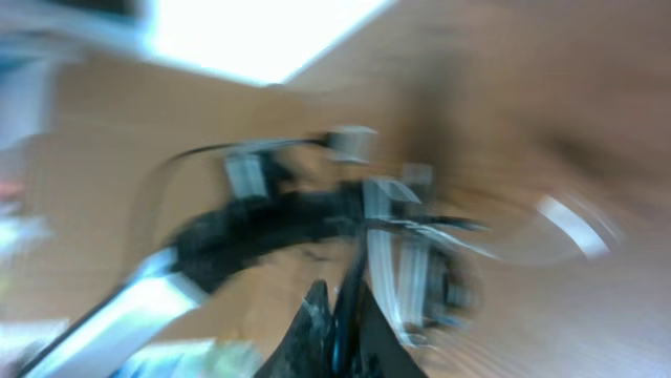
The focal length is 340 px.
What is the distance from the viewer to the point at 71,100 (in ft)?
2.744

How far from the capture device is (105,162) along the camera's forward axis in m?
0.878

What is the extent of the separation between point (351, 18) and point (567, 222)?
0.533m

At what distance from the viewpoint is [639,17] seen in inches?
11.30

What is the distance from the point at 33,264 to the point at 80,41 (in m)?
0.562

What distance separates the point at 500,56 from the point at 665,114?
0.185m

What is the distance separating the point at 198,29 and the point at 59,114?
0.403 meters

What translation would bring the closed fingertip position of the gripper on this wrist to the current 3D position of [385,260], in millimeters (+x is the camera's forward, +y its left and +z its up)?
(307, -63, -52)

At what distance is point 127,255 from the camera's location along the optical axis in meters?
0.915

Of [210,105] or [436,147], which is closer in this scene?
[436,147]

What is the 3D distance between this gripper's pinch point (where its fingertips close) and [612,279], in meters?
0.292

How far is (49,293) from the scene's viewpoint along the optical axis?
846mm

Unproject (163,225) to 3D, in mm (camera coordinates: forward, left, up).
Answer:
(949, 474, -106)

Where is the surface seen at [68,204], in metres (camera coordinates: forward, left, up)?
(0.850, 0.665, -0.043)

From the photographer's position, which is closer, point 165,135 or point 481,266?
point 481,266

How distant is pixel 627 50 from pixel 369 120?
40.5 cm

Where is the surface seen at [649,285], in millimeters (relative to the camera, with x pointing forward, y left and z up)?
(253, -238, -73)

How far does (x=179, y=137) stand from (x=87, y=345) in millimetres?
733

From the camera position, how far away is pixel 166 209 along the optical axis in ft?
3.119

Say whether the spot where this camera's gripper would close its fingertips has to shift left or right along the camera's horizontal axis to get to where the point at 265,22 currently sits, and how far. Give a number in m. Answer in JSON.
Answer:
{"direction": "left", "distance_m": 0.145}

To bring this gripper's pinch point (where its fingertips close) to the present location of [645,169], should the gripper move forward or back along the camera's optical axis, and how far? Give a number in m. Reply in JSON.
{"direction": "forward", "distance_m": 0.171}

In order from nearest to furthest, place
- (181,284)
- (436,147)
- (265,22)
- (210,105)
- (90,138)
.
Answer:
(181,284), (436,147), (265,22), (90,138), (210,105)

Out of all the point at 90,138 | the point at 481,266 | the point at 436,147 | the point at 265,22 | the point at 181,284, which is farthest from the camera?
the point at 90,138

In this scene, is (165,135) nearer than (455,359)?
No

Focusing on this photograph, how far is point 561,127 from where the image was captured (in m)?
0.329

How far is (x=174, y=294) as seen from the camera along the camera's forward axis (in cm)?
33.0

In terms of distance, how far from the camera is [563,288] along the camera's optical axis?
304 millimetres
